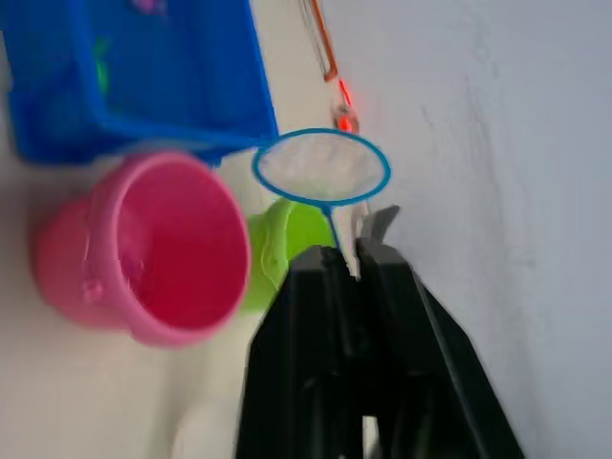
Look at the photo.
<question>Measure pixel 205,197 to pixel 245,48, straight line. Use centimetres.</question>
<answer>18.5</answer>
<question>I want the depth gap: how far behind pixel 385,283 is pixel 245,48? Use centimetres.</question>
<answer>28.1</answer>
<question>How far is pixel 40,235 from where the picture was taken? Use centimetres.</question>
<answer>22.6</answer>
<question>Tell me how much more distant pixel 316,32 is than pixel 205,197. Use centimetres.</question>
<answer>43.7</answer>
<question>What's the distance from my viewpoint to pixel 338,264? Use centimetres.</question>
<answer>7.8</answer>
